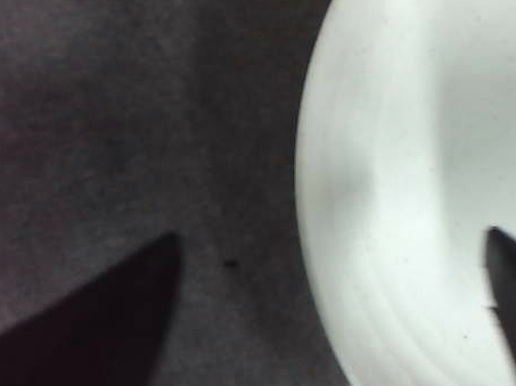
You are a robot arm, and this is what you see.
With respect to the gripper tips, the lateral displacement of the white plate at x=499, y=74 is 4.9 cm right.
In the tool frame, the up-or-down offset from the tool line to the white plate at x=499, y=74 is 2.9 cm up.
